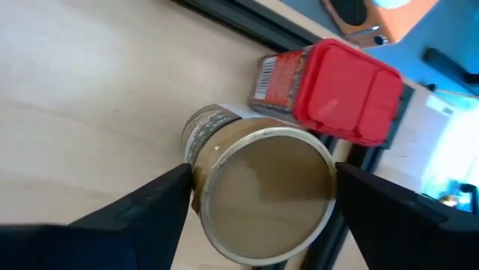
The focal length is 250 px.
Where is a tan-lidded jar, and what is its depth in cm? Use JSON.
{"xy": [261, 190], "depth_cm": 10.0}
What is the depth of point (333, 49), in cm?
13.5
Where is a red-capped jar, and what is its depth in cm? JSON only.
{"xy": [328, 85], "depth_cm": 13.7}
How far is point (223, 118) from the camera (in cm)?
12.2
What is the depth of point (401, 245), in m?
0.07
